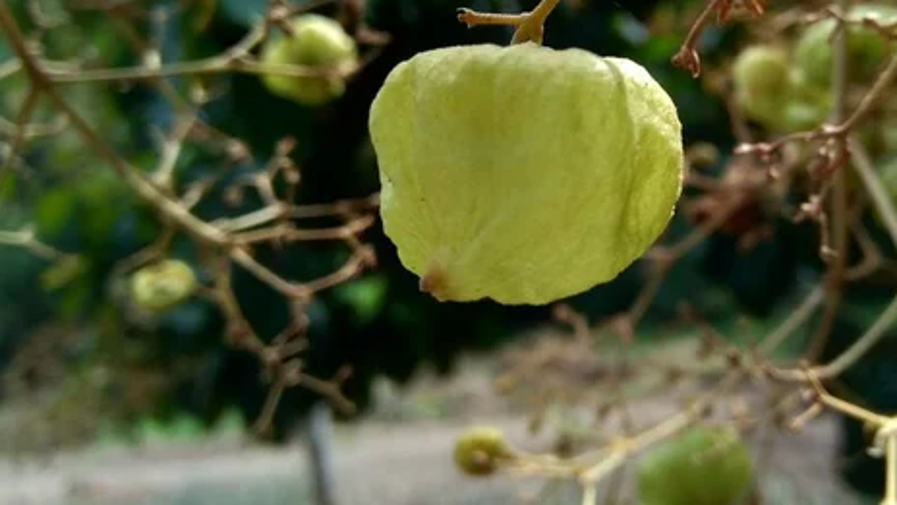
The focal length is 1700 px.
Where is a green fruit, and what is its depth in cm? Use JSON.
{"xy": [524, 171], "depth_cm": 16.4}
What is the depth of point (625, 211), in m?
0.167
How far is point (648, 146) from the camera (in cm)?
16.8
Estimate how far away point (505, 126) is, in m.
0.165
